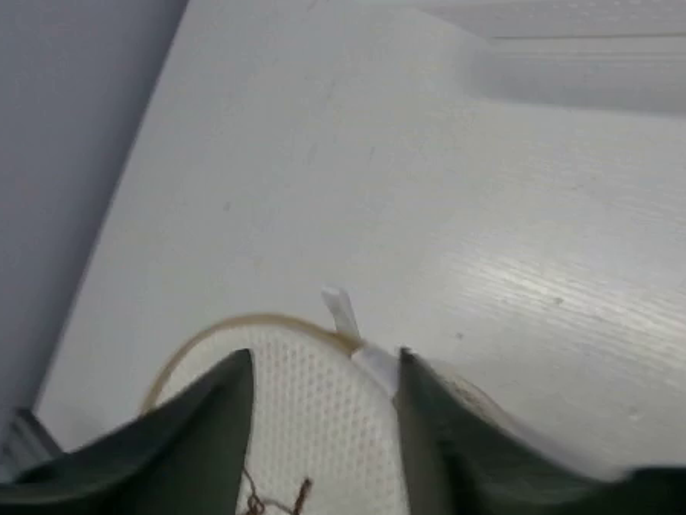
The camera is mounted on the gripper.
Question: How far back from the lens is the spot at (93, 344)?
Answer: about 64.9 centimeters

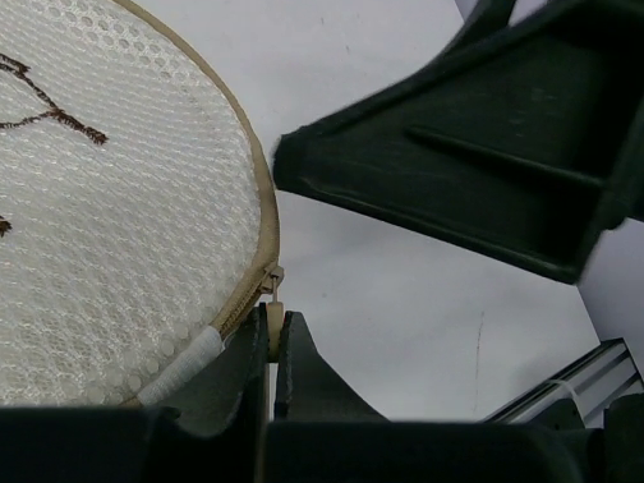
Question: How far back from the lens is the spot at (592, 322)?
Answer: about 66.6 centimeters

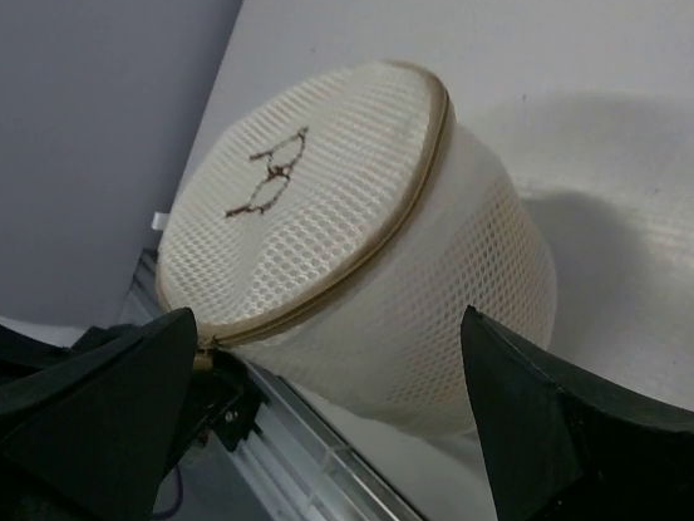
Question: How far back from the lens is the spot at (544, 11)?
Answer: about 33.1 centimeters

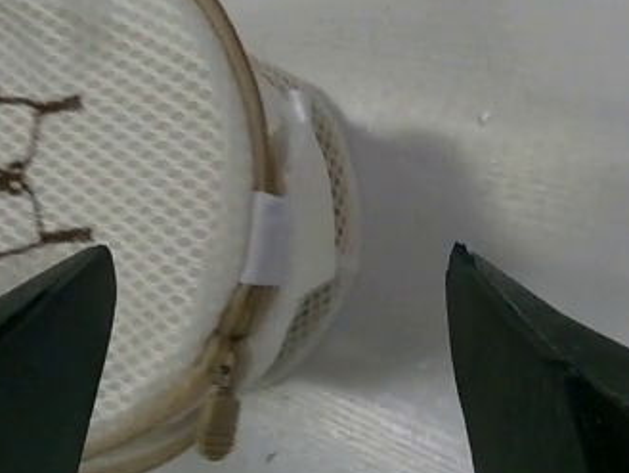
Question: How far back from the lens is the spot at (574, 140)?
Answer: about 30.3 centimeters

